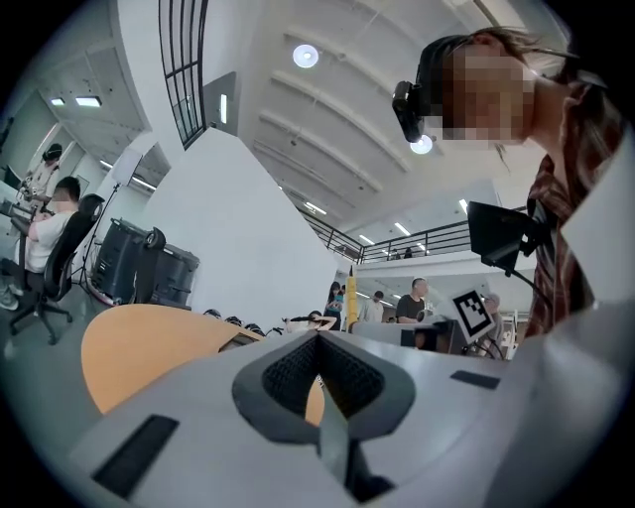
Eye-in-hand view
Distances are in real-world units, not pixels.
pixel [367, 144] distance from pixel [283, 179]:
4.5 m
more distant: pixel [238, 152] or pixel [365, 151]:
pixel [365, 151]
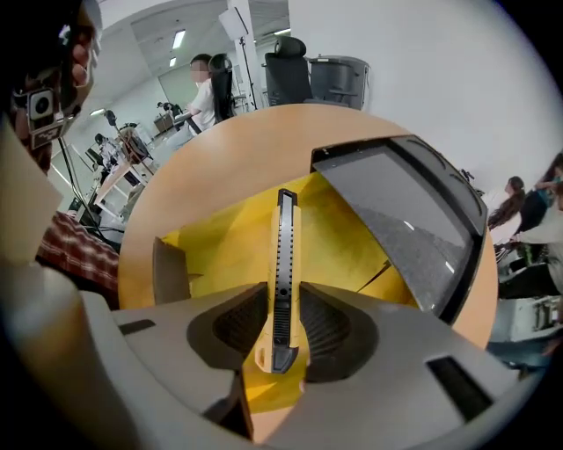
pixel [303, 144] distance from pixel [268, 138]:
0.1 m
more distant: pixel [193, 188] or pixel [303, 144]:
pixel [303, 144]
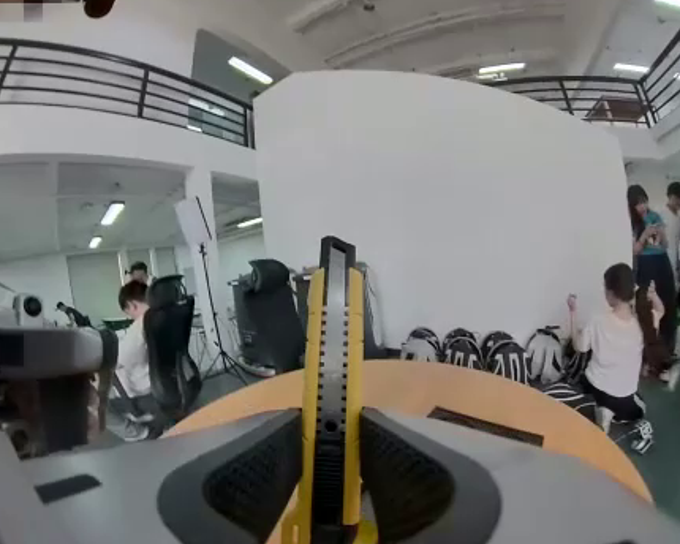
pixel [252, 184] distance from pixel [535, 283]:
3.7 m
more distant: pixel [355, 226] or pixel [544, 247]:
pixel [355, 226]
